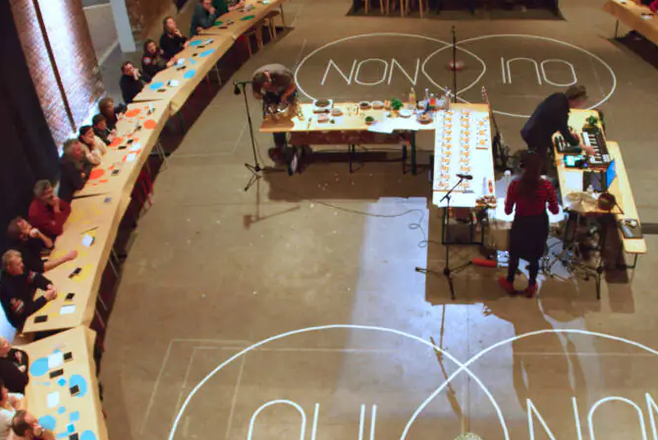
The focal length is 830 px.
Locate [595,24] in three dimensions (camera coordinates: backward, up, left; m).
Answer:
(-18.07, 4.14, -5.75)

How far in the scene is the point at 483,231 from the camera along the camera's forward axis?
1155cm

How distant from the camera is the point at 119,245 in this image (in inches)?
471

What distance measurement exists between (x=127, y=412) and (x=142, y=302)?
6.34 ft

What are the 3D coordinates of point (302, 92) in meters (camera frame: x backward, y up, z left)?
(-15.71, 2.27, 0.43)

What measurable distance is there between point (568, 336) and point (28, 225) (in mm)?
6758

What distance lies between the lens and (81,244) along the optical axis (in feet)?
35.1

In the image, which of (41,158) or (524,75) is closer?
(41,158)

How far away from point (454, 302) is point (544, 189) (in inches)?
77.6

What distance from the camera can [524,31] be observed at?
1788 cm

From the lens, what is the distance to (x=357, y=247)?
11.6 m

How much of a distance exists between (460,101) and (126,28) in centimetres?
692

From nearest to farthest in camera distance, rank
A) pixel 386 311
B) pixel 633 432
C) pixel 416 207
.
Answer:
pixel 633 432 < pixel 386 311 < pixel 416 207

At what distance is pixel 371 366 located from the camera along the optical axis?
9670mm

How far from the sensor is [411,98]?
13.3 meters

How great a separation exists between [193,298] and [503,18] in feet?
36.0

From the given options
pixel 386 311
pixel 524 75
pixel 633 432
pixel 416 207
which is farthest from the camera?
pixel 524 75

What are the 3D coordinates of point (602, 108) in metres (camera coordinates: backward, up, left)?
(-14.68, 1.94, -4.85)

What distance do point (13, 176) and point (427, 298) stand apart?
5.97 metres

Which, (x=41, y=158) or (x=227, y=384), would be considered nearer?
(x=227, y=384)

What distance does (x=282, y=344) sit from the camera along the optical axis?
10087 mm

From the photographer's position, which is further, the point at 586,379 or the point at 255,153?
the point at 255,153

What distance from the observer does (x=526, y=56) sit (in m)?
16.7
